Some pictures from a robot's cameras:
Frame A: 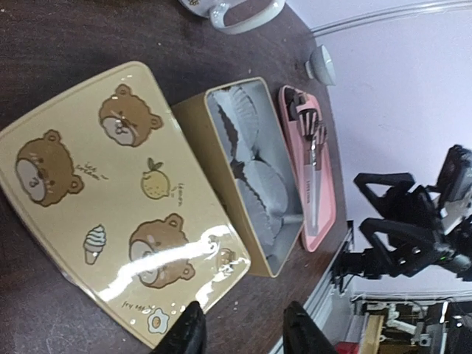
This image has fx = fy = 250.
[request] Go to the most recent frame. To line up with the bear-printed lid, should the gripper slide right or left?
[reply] left
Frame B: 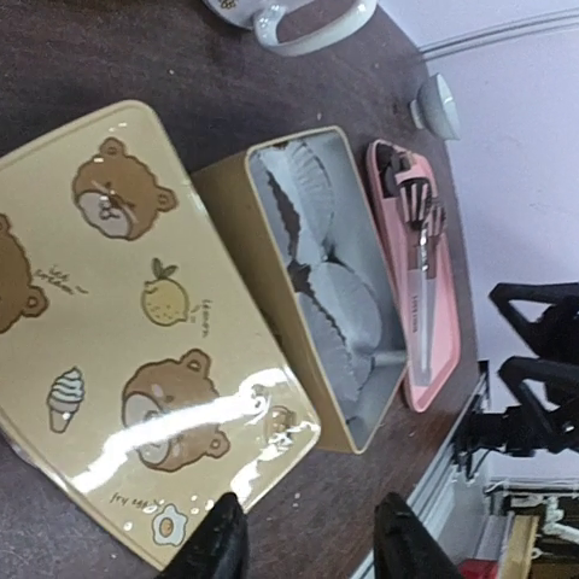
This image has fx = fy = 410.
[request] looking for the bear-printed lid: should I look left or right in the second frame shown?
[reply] left
